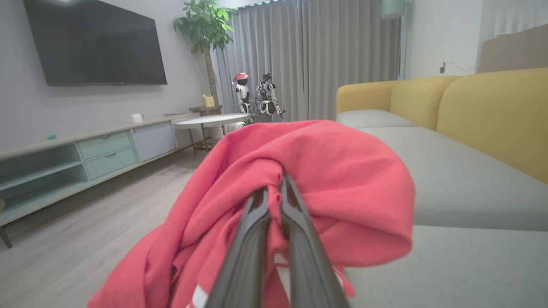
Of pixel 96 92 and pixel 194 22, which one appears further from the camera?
pixel 194 22

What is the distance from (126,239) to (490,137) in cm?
183.1

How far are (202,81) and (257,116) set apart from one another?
1068 millimetres

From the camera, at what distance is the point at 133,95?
2210mm

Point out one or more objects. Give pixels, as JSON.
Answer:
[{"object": "red garment", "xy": [334, 179]}]

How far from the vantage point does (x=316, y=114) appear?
12.246ft

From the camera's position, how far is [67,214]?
4.671ft

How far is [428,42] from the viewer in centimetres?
217.6

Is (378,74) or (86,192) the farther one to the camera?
(378,74)

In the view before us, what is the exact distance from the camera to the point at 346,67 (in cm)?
340.2

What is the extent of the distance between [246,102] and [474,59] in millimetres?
2929

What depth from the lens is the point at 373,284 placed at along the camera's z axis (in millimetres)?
304

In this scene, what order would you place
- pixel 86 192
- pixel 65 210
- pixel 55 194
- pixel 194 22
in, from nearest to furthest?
pixel 55 194 < pixel 65 210 < pixel 86 192 < pixel 194 22

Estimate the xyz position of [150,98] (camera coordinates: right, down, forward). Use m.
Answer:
(-1.461, -0.763, 2.422)

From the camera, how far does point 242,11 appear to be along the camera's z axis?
11.520ft

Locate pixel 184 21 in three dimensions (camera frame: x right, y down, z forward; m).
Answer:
(-1.223, -1.928, 2.771)

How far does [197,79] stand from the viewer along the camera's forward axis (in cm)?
325.0

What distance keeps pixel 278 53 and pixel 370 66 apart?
153.1cm
